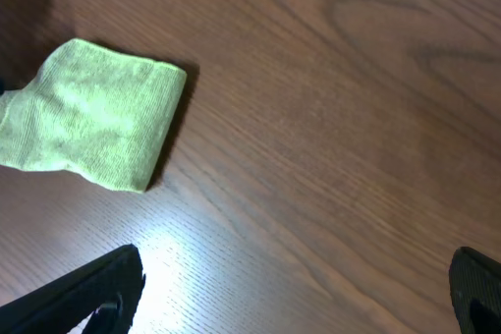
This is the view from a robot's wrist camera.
The fingertips would draw even with the cloth at pixel <82, 124> after a forward move of 0.219 m.
The side-to-side move that centers the gripper on the cloth at pixel <82, 124> is 0.206 m to the left.
